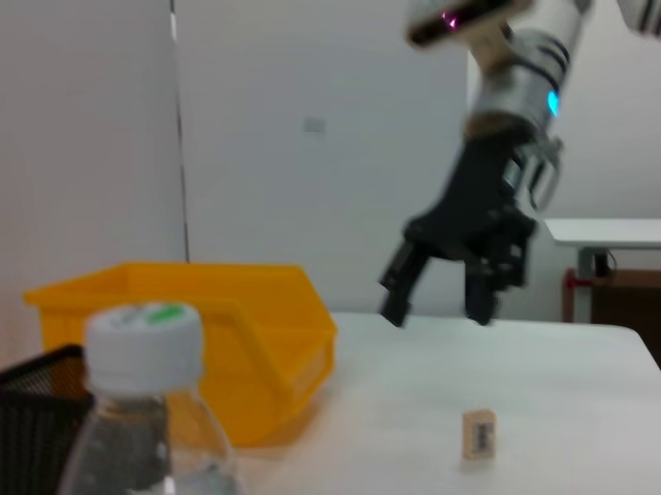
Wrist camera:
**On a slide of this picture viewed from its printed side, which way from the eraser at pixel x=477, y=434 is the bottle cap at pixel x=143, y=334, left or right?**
left

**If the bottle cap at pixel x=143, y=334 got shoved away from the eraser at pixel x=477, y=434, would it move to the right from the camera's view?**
no

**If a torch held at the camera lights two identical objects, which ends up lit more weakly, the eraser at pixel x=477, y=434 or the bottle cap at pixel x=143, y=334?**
the eraser

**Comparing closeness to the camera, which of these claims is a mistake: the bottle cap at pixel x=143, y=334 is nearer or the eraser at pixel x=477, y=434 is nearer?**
the eraser is nearer

